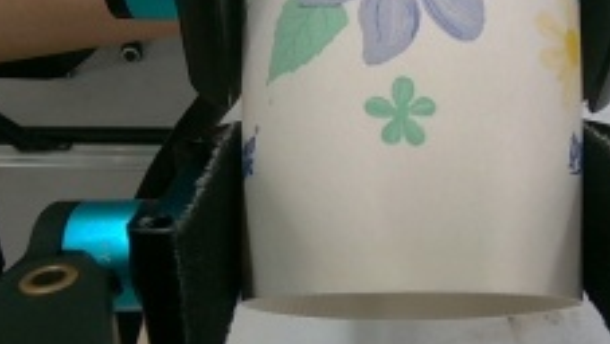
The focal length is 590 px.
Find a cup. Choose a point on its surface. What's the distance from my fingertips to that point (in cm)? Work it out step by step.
Where the fingertips would meet: pixel (406, 232), depth ~ 11.2 cm
Cup: pixel (412, 79), depth ~ 7.6 cm
Forward = object depth - fingertip depth = 7.6 - 11.2 = -3.6 cm
Right of the fingertips ~ -0.2 cm
Down from the fingertips ~ -2.2 cm
Distance = sqrt(forward**2 + right**2 + down**2) = sqrt((-3.6)**2 + (-0.2)**2 + (-2.2)**2) = 4.2 cm
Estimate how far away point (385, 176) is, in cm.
7.7
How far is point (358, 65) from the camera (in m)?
0.076
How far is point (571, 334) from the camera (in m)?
0.236
